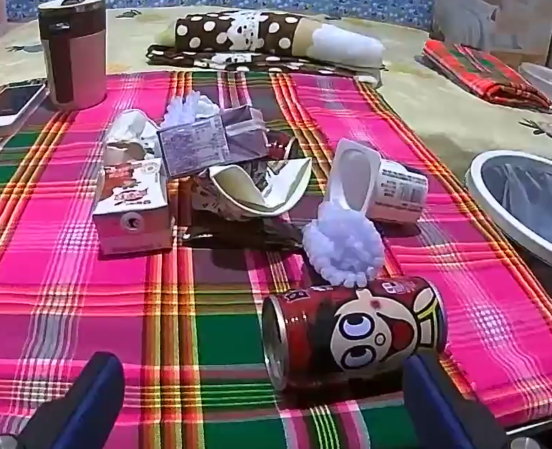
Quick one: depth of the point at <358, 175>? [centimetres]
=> 32 centimetres, roughly.
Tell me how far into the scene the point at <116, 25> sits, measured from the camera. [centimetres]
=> Roughly 118 centimetres.
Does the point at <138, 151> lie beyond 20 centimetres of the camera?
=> Yes
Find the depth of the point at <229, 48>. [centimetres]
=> Estimated at 89 centimetres.
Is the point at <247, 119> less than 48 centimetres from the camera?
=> Yes
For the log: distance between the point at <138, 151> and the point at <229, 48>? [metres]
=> Around 0.62 metres, point to point.
